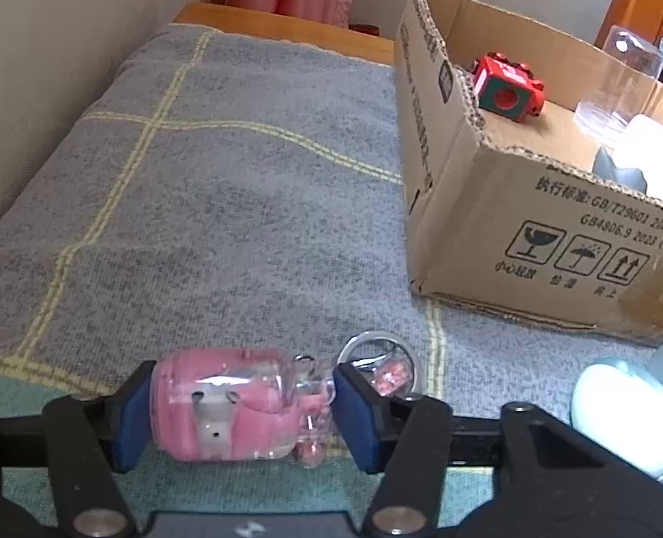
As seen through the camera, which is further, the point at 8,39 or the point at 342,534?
the point at 8,39

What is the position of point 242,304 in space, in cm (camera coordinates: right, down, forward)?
(-3.2, 1.3, 18.4)

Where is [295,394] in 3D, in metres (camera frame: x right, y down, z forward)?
(-0.009, 0.032, 0.126)

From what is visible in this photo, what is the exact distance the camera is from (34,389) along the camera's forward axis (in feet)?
0.459

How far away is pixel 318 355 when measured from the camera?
0.179m

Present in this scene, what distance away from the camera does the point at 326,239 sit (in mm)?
216

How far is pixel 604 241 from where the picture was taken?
0.181 metres

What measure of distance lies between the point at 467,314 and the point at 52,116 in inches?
8.88

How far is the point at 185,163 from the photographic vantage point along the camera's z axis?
8.95 inches

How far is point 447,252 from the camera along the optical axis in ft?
0.621

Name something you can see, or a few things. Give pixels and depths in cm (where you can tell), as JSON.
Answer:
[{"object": "clear cup", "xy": [620, 81]}, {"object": "metal ring", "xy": [367, 347]}, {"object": "grey checked blanket", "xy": [228, 176], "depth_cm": 22.7}]

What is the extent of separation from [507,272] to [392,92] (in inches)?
7.21

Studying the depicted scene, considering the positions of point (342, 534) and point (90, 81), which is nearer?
point (342, 534)

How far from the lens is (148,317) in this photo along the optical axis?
170 mm

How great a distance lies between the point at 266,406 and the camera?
0.122 metres

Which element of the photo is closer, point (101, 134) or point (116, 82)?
point (101, 134)

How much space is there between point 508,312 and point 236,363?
0.436ft

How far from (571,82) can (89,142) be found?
368mm
